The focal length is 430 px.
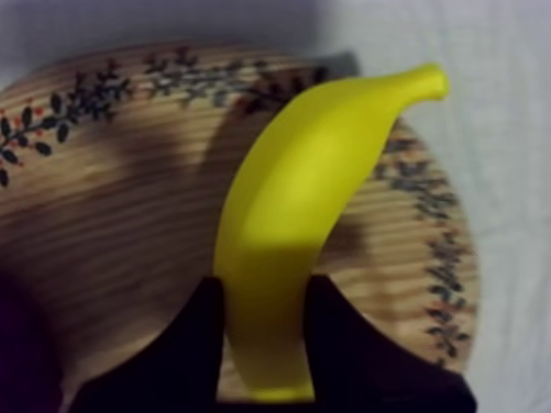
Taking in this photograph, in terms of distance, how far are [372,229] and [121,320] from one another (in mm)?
131

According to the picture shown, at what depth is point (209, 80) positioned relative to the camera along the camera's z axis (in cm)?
17.2

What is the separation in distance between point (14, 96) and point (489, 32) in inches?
9.68

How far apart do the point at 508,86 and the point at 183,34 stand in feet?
0.600

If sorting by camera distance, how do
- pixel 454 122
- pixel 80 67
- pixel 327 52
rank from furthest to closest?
1. pixel 454 122
2. pixel 327 52
3. pixel 80 67

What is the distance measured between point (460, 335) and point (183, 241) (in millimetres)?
165

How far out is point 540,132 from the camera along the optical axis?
22.7cm

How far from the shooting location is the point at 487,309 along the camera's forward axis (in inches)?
9.52

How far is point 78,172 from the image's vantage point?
0.170m

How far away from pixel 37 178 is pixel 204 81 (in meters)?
0.084

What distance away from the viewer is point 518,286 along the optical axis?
0.244 metres

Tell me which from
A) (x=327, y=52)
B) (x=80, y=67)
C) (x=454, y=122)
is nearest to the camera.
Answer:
(x=80, y=67)

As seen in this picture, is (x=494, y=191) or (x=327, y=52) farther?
(x=494, y=191)

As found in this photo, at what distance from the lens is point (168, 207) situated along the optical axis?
0.186m

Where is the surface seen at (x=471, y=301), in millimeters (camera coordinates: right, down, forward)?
(111, 53, 218)

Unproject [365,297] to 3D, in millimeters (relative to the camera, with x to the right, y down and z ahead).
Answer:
(47, 47, 217)

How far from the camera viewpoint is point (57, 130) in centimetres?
16.1

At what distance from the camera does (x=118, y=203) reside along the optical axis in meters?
0.180

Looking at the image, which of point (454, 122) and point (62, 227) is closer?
point (62, 227)

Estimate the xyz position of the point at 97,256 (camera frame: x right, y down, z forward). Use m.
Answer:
(-0.082, 0.023, 0.184)

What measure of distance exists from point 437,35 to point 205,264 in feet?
0.551

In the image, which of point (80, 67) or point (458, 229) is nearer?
point (80, 67)

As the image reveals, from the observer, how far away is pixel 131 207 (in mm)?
182
